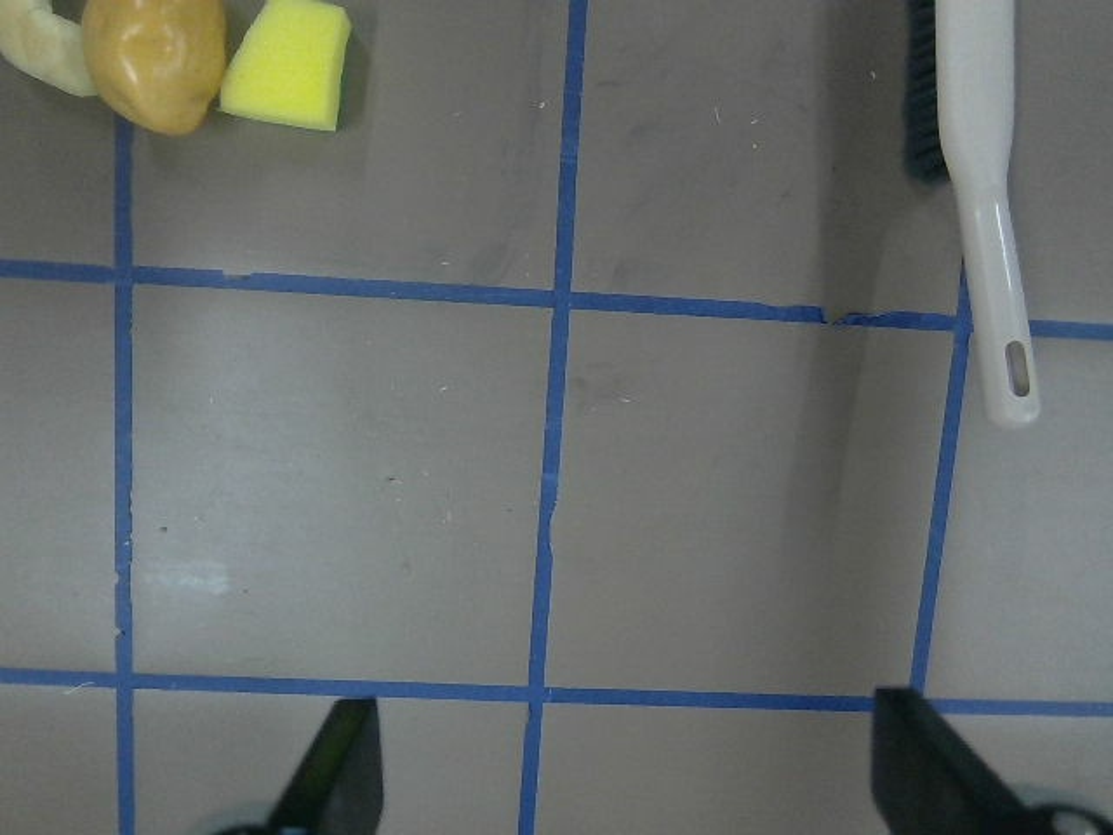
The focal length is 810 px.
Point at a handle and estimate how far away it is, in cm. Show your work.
Pixel: (1002, 338)
Endpoints: (979, 194), (1015, 426)
Size in pixels = √((1015 - 979)² + (426 - 194)²) = 235 px
Real size ≈ 11.8 cm
Depth = focal length × real size / size in pixels = 810 × 11.8 / 235 = 40.7 cm
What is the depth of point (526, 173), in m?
0.449
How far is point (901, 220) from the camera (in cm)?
46.2
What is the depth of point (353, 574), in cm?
47.6
